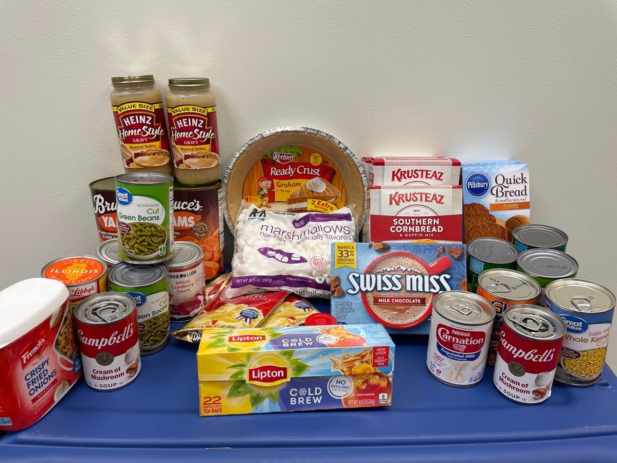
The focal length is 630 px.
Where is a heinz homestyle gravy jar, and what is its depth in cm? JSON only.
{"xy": [194, 130], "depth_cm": 77.3}
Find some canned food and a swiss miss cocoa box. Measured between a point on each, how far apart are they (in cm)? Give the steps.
Canned food: at (527, 353), depth ≈ 64.6 cm
Swiss miss cocoa box: at (393, 282), depth ≈ 76.3 cm
Gap in the image plane ≈ 13.9 cm
Depth gap = 76.3 - 64.6 = 11.7 cm
Total distance = √(gap in the image plane² + depth gap²) = √(13.9² + 11.7²) = 18.2 cm
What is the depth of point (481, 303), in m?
0.70
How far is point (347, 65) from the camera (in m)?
0.82
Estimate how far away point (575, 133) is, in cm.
87.1
